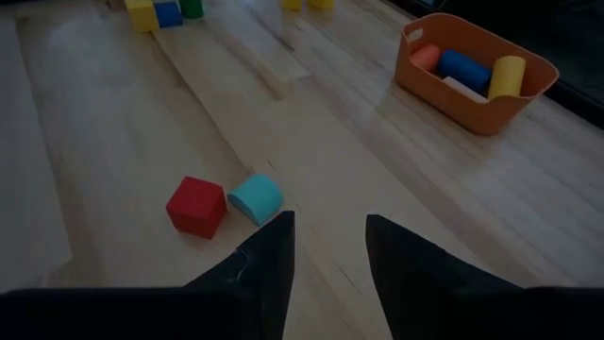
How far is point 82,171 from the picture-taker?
25.6 cm

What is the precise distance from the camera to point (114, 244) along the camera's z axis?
221mm

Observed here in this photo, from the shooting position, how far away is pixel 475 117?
0.320 meters

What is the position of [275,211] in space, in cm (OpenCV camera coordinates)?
(-2.5, 3.1, 25.0)

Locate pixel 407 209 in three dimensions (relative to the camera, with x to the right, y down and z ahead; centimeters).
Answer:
(8.8, 3.1, 26.4)

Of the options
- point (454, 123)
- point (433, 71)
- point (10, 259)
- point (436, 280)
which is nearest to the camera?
point (436, 280)

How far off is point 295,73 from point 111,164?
0.222m

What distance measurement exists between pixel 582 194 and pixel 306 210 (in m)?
0.272

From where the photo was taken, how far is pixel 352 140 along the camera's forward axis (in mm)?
310

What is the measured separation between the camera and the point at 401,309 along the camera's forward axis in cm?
7.7

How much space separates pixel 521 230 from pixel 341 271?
0.166m

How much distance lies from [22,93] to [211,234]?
261 mm

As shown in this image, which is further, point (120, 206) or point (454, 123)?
point (454, 123)

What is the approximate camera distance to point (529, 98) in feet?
0.947

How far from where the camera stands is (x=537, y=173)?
307 mm

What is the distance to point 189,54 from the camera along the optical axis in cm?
37.7

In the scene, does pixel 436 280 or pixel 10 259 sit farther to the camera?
pixel 10 259
